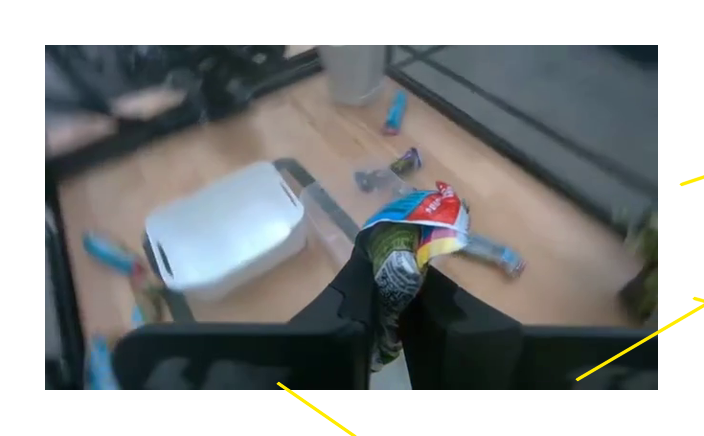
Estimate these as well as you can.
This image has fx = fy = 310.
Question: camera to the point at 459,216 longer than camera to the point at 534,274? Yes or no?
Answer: no

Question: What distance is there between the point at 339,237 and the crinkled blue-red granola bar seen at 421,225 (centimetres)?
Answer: 42.5

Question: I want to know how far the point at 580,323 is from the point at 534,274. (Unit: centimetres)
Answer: 8.2

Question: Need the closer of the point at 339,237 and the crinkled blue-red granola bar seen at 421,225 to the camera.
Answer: crinkled blue-red granola bar seen at 421,225

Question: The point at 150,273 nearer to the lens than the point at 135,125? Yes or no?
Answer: yes

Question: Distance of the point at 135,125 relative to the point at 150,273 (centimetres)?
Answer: 34.4

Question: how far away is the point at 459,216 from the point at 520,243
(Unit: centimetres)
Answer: 47.8

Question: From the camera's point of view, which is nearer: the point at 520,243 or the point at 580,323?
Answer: point at 580,323

